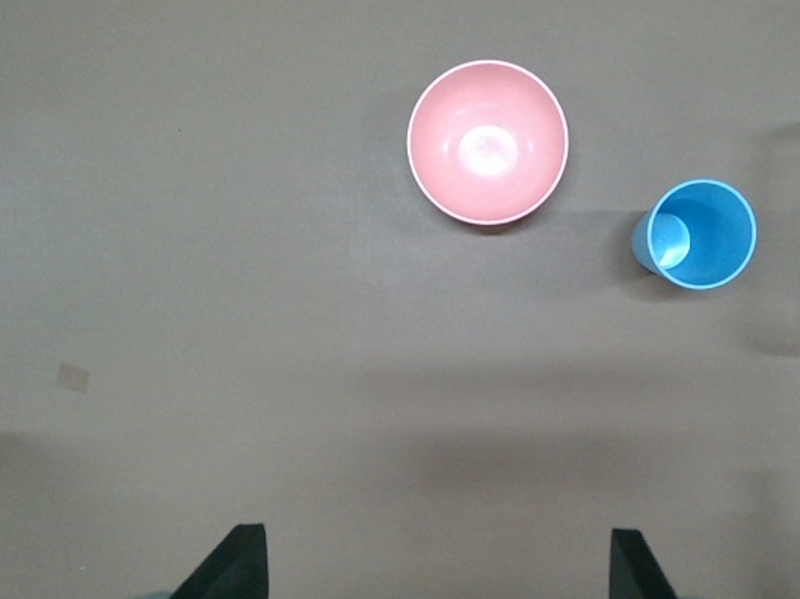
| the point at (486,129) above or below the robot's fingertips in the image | above |
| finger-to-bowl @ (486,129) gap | 44 cm |
